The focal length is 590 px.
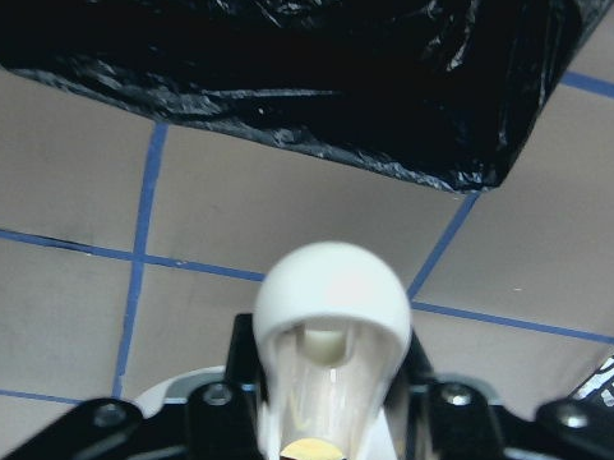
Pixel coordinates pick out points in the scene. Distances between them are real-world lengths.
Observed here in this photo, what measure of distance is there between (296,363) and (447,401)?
51 millimetres

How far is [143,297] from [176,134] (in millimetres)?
161

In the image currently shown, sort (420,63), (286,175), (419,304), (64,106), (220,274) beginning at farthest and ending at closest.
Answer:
(419,304) > (220,274) > (286,175) > (64,106) > (420,63)

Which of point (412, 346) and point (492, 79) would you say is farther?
point (492, 79)

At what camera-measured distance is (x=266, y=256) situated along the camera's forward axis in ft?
1.51

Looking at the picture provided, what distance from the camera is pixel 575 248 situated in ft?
1.55

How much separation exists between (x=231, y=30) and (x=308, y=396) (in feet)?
0.79

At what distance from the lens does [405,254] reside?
0.47 meters

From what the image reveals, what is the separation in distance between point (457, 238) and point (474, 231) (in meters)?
0.01

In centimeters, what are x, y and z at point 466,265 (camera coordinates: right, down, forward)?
(12.7, 2.8, 47.9)

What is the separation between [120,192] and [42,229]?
2.87 inches

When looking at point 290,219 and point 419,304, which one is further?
point 419,304

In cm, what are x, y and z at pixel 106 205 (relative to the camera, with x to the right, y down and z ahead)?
(-14.6, -1.8, 42.2)

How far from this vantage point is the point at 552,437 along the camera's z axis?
10.3 centimetres

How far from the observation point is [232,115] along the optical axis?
0.33 m

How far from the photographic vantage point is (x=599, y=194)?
44.0 cm

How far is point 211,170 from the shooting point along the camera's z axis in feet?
1.34

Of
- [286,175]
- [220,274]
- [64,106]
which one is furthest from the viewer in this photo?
[220,274]

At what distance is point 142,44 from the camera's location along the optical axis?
0.33m

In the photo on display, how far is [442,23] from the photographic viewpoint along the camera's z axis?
0.33 meters

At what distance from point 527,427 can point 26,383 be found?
1.807 feet

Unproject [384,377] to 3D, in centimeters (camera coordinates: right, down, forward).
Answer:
(1.7, 3.3, 13.4)

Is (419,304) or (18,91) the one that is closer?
(18,91)
